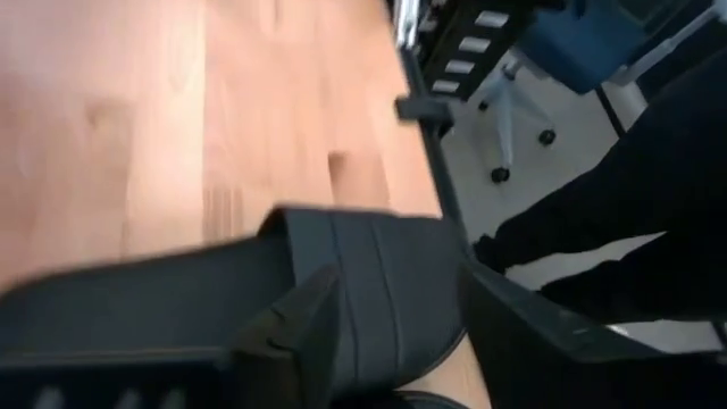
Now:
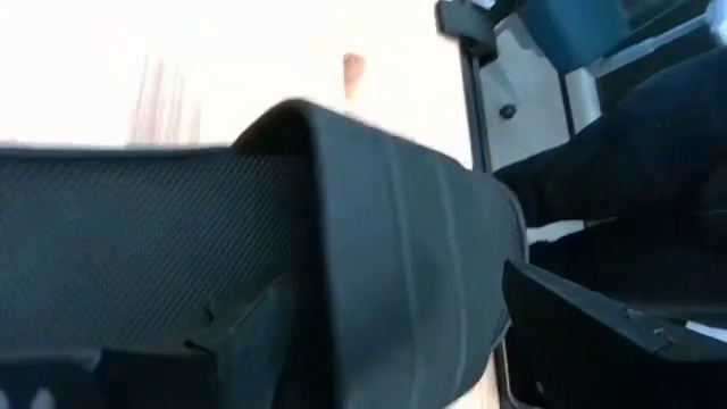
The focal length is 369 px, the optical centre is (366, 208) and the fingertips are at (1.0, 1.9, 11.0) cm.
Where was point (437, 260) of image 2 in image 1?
[374, 291]
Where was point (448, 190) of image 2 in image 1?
[380, 236]
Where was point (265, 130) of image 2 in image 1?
[266, 221]
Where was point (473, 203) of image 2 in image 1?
[407, 239]
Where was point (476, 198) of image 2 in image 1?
[411, 235]
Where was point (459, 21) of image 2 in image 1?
[416, 108]
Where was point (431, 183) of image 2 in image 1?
[368, 237]
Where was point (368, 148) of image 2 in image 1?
[322, 226]
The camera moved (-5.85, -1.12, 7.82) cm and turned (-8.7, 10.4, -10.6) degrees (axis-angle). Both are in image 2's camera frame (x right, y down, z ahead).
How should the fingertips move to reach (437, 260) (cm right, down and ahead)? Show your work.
Match in image 1: (374, 291)
Lens distortion: small
With the camera's turn undone = (374, 291) rotated by (8.7, -10.4, 10.6) degrees = (297, 229)
Shift in x = 297 − 437 = -140 px
Pixels from centre = 297 − 366 = -69 px
Depth = (focal length × move right − pixels from centre × move ahead) / shift = (369 × (-5.85) − (-69) × 7.82) / (-140) = (-2158.65 − (-539.58)) / (-140) = -1619.07 / (-140) = 11.6 cm
Right of the camera = (x − centre x) × depth / focal length = (437 − 366) × 11.6 / 369 = 2.2 cm
Down from the camera = (y − centre y) × depth / focal length = (260 − 208) × 11.6 / 369 = 1.6 cm
Offset = (right, down, depth) − fingertips = (2.2, 1.6, 11.6) − (1.0, 1.9, 11.0) = (1.2, -0.3, 0.6) cm
Between the fingers? maybe
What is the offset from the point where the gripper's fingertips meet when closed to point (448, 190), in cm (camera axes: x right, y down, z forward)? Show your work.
Match in image 1: (380, 236)
Lens distortion: small
With the camera's turn undone = (380, 236) rotated by (8.7, -10.4, 10.6) degrees = (313, 176)
Shift in x = 313 − 448 = -135 px
Pixels from centre = 313 − 366 = -53 px
Depth = (focal length × move right − pixels from centre × move ahead) / shift = (369 × (-5.85) − (-53) × 7.82) / (-135) = (-2158.65 − (-414.46)) / (-135) = -1744.19 / (-135) = 12.9 cm
Right of the camera = (x − centre x) × depth / focal length = (448 − 366) × 12.9 / 369 = 2.9 cm
Down from the camera = (y − centre y) × depth / focal length = (190 − 208) × 12.9 / 369 = -0.6 cm
Offset = (right, down, depth) − fingertips = (2.9, -0.6, 12.9) − (1.0, 1.9, 11.0) = (1.9, -2.5, 1.9) cm
Between the fingers? no
